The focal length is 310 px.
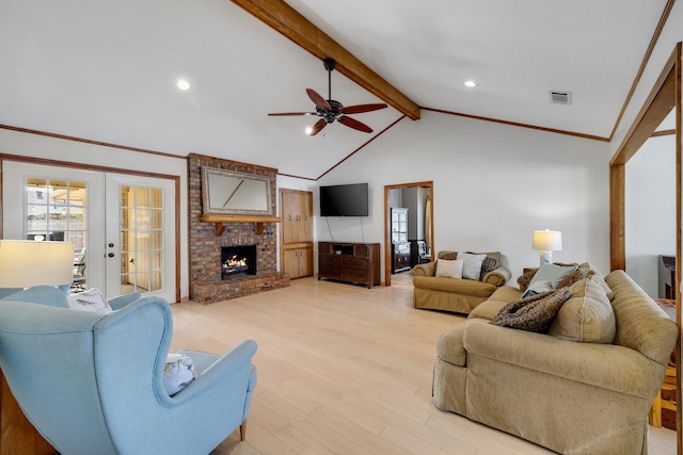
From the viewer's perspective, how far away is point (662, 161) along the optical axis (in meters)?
4.05

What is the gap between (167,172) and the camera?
509 centimetres

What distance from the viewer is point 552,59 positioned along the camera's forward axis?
2574 millimetres

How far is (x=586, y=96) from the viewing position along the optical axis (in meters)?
3.13

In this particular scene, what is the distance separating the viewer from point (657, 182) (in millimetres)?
4078

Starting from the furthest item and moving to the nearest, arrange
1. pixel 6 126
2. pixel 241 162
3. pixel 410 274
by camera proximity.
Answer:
pixel 410 274, pixel 241 162, pixel 6 126

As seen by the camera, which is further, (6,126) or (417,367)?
(6,126)

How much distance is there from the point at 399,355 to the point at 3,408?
9.01 feet

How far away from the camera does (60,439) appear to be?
4.12 ft

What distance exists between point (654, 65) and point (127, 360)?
133 inches

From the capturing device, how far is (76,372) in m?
1.03

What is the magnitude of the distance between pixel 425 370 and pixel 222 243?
441cm

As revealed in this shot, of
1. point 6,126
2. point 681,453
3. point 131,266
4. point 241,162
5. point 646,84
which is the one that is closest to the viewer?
point 681,453

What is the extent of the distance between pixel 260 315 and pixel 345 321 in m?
1.24

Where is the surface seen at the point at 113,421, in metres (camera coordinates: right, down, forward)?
(-0.79, 0.68, 1.07)

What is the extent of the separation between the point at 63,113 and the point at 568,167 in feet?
22.3

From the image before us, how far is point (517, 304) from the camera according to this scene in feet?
7.11

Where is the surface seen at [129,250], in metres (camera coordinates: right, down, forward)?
(-3.28, 0.36, 4.74)

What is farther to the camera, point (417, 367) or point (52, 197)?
point (52, 197)

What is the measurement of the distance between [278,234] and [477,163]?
430 centimetres

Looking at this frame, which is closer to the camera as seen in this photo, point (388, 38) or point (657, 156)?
point (388, 38)

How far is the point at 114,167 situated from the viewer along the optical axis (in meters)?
4.53

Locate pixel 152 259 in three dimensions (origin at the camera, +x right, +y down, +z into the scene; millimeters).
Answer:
(-3093, 523, 5004)
